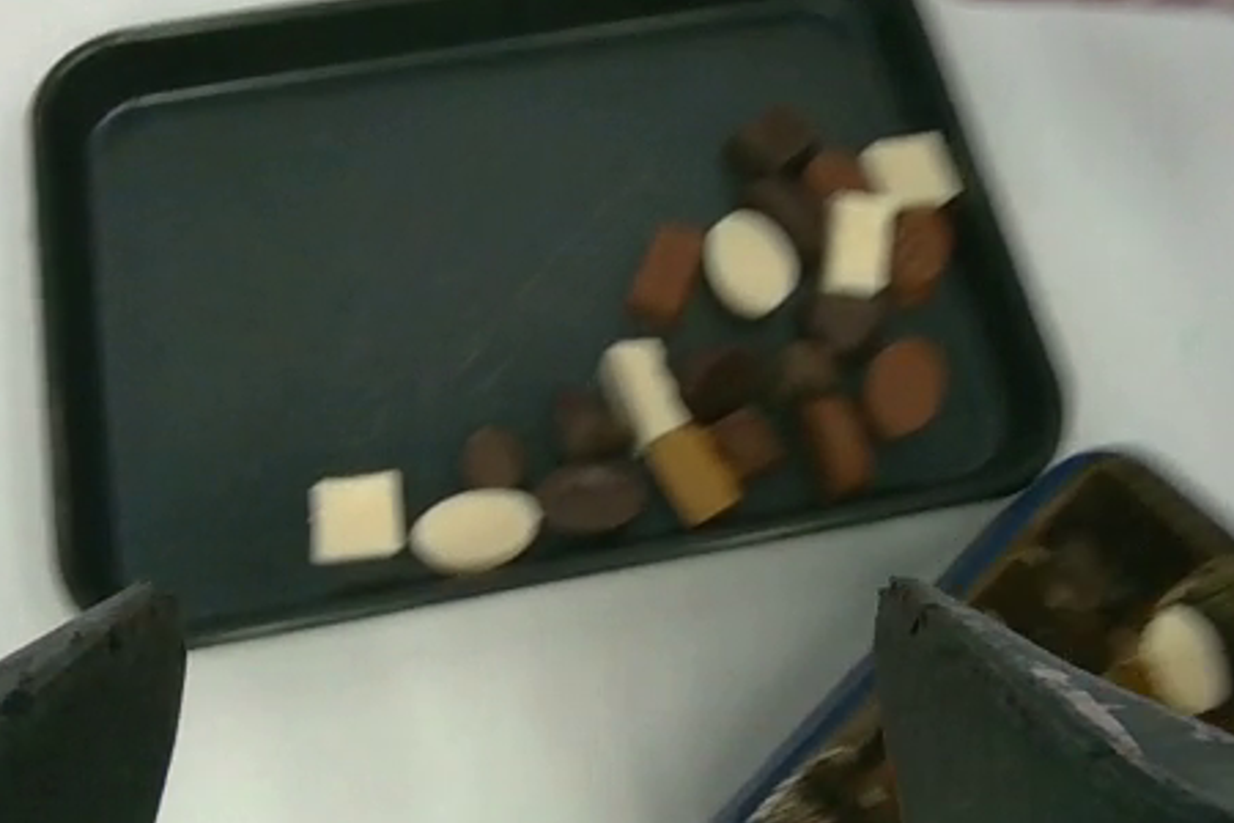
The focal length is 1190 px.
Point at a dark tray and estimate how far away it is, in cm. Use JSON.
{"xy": [366, 179], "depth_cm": 45.4}
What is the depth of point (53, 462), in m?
0.389
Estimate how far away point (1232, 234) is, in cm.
45.1
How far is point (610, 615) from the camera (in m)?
0.396
